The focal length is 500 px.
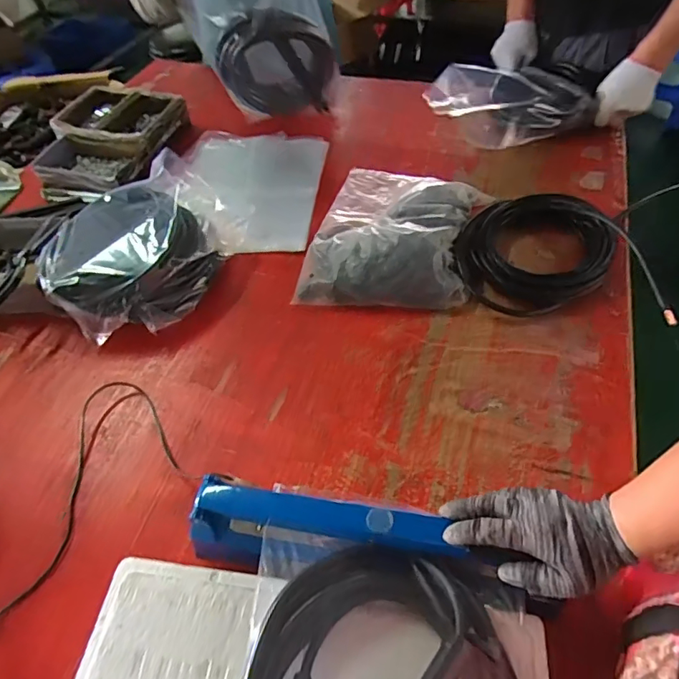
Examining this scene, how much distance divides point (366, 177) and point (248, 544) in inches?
28.30

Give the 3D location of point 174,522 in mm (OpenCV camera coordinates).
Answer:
(-195, 216, 590)

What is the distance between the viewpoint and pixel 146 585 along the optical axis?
1.643ft

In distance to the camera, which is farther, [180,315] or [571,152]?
[571,152]

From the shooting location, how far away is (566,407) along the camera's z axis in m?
0.660

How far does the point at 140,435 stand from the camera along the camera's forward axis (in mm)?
669

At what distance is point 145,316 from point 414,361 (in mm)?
410

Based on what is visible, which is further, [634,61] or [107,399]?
[634,61]

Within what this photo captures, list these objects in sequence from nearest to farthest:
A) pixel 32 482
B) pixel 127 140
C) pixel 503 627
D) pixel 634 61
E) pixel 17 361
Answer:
pixel 503 627 → pixel 32 482 → pixel 17 361 → pixel 634 61 → pixel 127 140

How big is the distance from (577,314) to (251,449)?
505 mm

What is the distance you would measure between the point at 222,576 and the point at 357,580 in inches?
5.62

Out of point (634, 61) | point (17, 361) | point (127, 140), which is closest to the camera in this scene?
point (17, 361)

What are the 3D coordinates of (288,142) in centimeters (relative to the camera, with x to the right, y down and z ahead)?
(-10.7, -41.2, 104.8)

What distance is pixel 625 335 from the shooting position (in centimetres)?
71.8

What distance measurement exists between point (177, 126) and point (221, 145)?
0.123 meters

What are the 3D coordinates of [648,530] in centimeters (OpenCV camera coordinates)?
(24.3, 15.0, 39.2)

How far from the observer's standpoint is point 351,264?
786 mm

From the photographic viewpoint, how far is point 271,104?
3.335 feet

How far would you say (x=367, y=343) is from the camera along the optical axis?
753mm

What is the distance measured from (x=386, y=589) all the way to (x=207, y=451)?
30.1 cm

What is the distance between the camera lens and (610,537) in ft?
1.353

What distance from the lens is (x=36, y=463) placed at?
0.659 metres

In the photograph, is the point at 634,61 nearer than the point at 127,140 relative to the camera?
Yes
